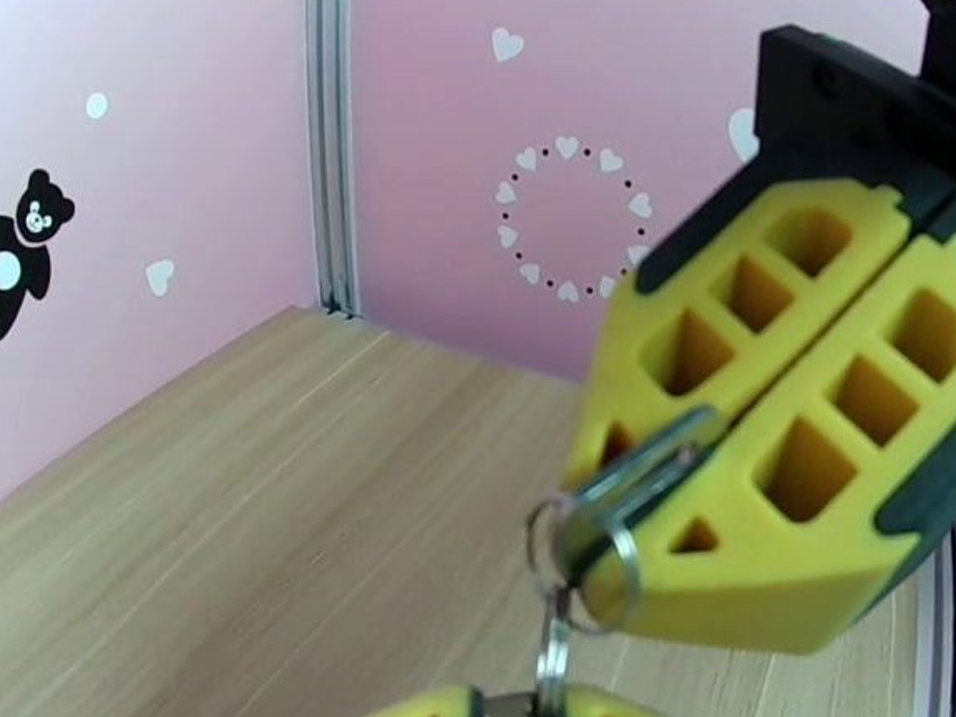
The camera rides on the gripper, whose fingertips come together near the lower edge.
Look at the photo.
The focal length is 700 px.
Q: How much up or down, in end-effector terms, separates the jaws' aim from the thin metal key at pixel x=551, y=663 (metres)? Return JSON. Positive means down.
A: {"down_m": -0.010}
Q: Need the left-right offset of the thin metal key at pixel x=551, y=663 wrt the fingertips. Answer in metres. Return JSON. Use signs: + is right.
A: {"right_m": 0.003}
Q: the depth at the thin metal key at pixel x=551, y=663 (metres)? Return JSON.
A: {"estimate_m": 0.087}
